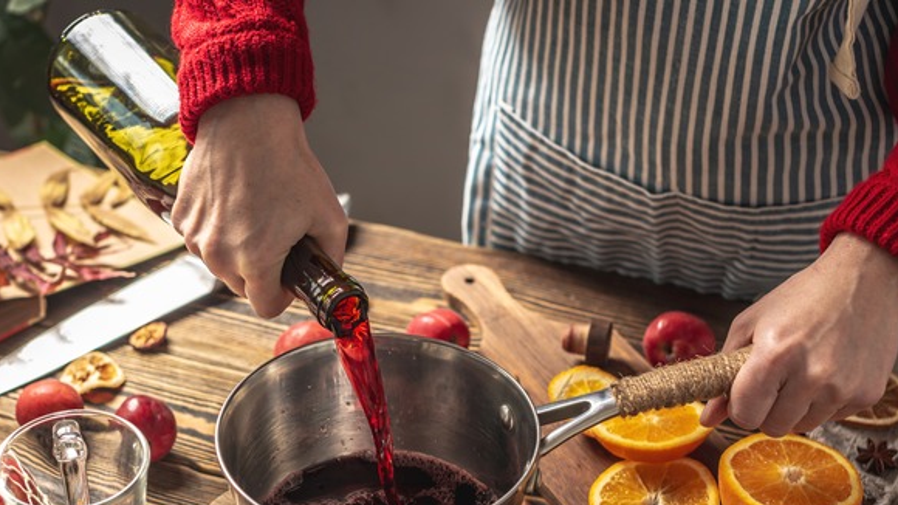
- Where along the depth axis is the spot at pixel (781,84), counting from the camera in centimetres? Digits only.
= 105.0
- Distance from the kitchen knife near (95,327) to the orange half on board near (788,493) in centimetres? Digits only.
= 46.1
- How far does the camera sit from the orange half on board near (788,493) in centimetres? Digits only.
= 94.2
- In this image, is the stainless steel pot near (425,423) over 200 cm away from the camera?
= no
- What's the straight distance from the dark glass wine bottle near (154,141) over to the stainless steel pot near (425,423) in centimetres? Digits only.
= 23.0
- Say the depth of the kitchen knife near (95,327). [centimetres] Digits only.
= 111.8
- how far apart the spot at pixel (646,140) and the spot at pixel (686,332)
[centimetres] Digits only.
= 12.9
- Quick one: depth of the dark glass wine bottle near (154,141) in centimetres? Digits only.
= 98.9
